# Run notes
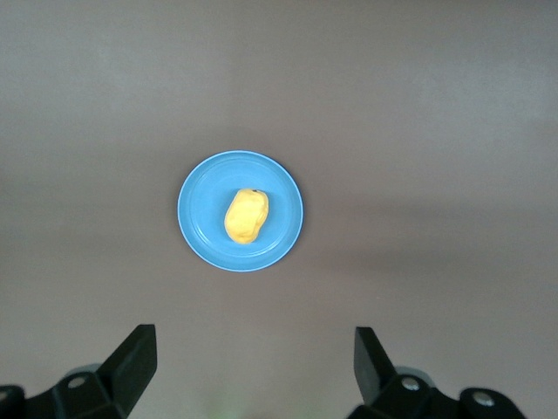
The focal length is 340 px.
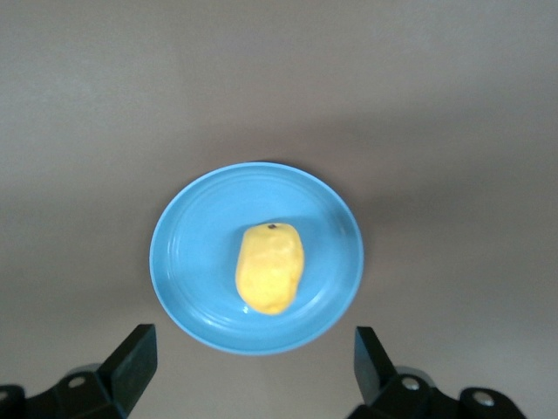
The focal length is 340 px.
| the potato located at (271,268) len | 0.084 metres. |
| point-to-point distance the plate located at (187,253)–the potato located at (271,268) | 0.088 metres. |
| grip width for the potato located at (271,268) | 0.056 metres. |
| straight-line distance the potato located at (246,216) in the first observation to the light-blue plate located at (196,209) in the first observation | 0.094 metres. |
